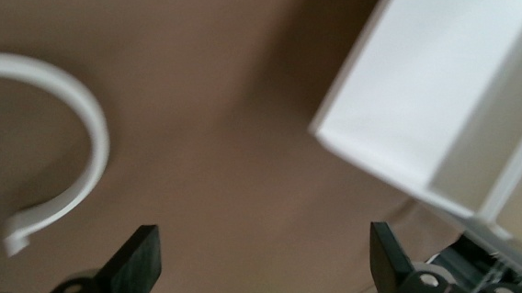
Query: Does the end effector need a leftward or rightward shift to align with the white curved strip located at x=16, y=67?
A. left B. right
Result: A.
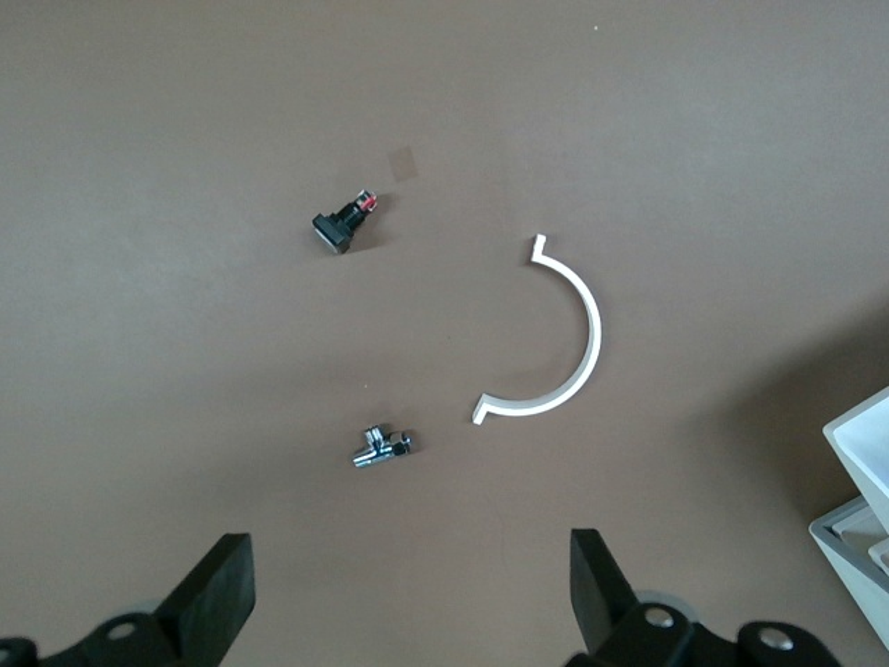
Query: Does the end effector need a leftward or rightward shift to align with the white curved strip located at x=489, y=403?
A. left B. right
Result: B.
